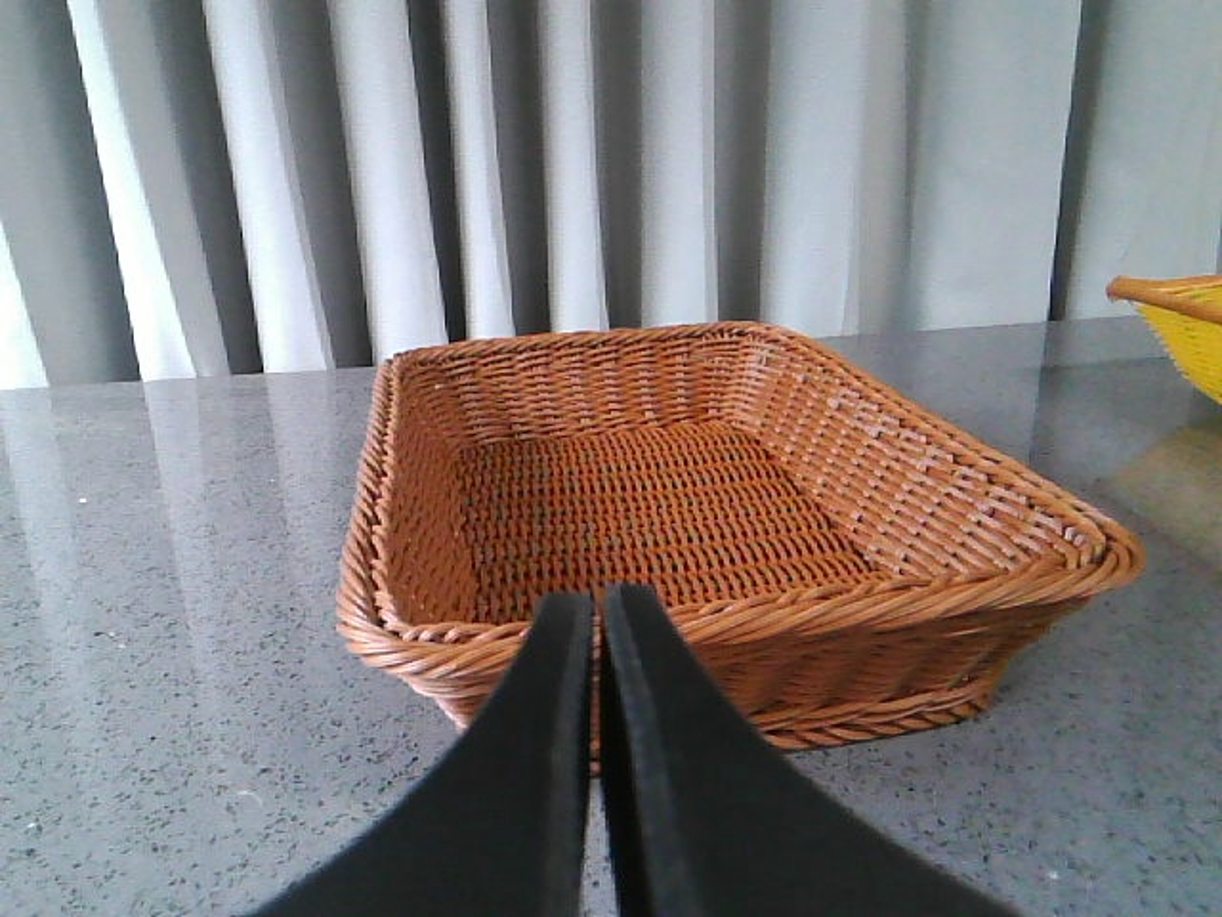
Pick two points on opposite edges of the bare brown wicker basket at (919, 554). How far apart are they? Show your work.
True size ~ 24.9 cm
Opposite edges: (354, 507), (1141, 562)
Size in the image = sqrt((1141 - 354)**2 + (562 - 507)**2) = 789 px
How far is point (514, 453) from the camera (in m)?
0.517
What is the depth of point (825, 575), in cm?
38.3
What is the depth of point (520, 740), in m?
0.079
